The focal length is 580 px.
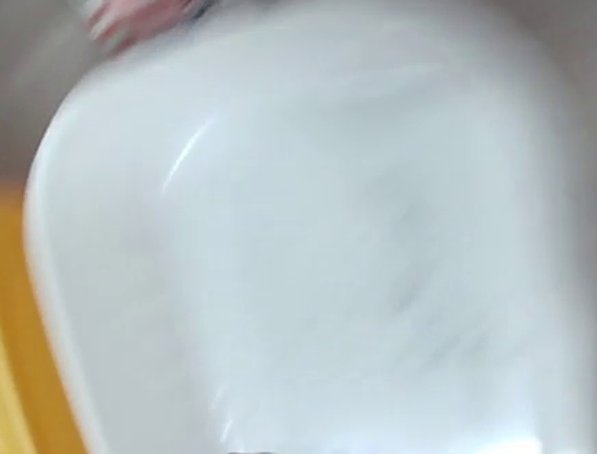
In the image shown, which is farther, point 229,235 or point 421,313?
point 229,235

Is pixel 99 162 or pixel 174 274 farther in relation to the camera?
pixel 174 274

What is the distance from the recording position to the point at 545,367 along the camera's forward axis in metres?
0.177

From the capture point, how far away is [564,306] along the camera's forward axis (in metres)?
0.174

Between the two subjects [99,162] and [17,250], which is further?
[17,250]

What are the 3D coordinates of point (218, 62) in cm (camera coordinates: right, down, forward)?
(-2.2, -4.5, 15.4)

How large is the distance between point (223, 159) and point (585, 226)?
0.129m

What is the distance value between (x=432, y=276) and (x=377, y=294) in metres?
0.021

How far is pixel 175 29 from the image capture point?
0.593 feet

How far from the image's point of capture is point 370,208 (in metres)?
0.192

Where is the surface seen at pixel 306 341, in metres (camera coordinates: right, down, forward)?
(0.003, 0.043, 0.215)

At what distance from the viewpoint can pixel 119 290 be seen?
0.659ft

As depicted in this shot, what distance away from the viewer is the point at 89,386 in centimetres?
18.5

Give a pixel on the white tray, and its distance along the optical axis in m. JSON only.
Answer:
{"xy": [318, 244], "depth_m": 0.204}

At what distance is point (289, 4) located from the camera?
0.633 ft

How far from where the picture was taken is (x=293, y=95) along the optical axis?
0.191 m

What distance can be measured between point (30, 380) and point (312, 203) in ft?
0.462

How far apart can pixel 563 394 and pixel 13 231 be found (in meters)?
0.224
